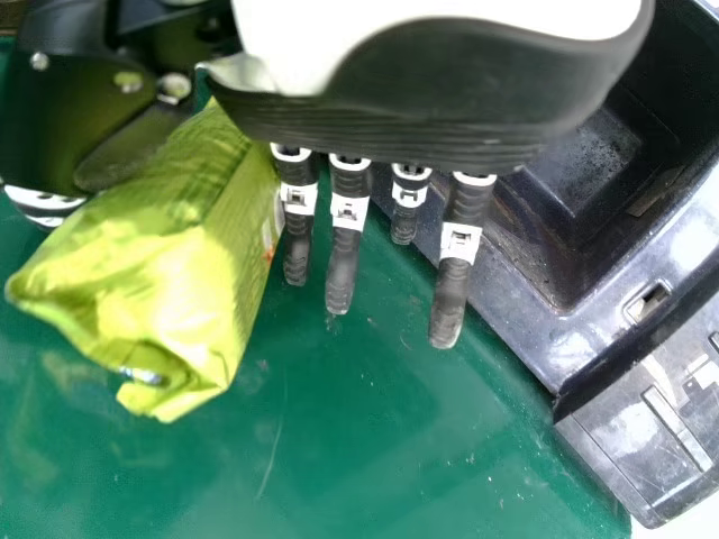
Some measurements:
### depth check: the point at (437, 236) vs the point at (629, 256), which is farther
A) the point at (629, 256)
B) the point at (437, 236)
B)

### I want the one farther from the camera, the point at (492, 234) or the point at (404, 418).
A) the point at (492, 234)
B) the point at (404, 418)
A)

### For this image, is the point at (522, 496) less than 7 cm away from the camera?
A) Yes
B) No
B)

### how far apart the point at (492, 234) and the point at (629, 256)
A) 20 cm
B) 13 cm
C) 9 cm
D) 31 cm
C)

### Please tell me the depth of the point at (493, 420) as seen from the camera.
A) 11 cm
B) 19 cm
B)

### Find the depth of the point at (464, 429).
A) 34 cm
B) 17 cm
B)

